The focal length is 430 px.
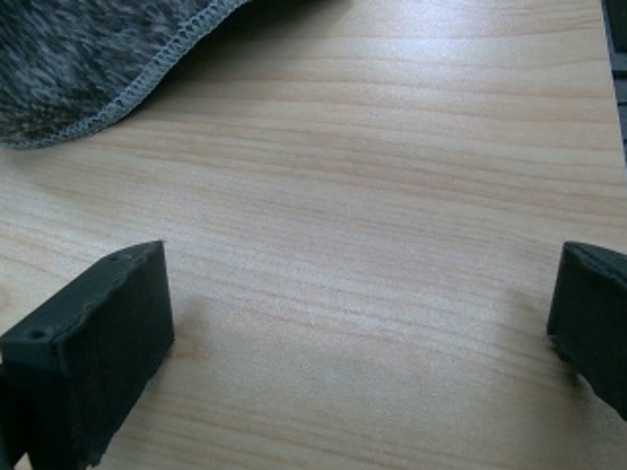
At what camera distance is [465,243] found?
0.109 m

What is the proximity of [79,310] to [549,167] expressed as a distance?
0.120 m

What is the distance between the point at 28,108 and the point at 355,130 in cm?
9.1

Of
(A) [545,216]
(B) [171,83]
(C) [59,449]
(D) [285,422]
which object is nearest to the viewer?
(C) [59,449]

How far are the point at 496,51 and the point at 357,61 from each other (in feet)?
0.156

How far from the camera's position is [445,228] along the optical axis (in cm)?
11.1

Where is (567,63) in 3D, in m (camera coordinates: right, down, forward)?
(0.085, -0.057, 0.139)

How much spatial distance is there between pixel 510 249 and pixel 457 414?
44 millimetres

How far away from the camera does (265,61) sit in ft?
0.466

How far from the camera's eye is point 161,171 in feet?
0.399

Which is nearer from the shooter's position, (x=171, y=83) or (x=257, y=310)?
(x=257, y=310)

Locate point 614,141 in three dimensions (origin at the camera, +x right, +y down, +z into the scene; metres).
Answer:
(0.089, -0.028, 0.123)

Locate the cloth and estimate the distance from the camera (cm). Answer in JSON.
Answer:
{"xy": [57, 59], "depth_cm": 11.7}

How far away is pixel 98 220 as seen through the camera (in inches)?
4.51

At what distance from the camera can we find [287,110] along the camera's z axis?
13.2 centimetres

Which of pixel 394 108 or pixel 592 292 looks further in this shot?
pixel 394 108

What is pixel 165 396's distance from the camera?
93 millimetres

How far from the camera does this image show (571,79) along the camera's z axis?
0.136 meters
